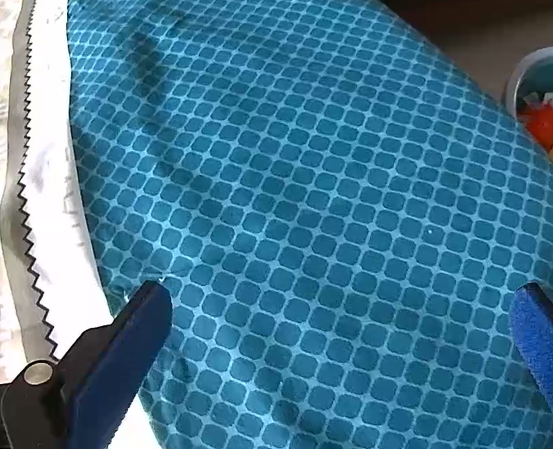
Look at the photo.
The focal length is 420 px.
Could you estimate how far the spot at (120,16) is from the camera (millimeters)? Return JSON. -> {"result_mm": 300}
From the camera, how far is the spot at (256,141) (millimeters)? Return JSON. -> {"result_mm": 236}
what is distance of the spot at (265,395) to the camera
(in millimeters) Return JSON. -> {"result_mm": 180}
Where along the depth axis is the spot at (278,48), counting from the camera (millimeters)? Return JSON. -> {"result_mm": 269}
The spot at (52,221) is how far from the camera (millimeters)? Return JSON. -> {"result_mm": 225}
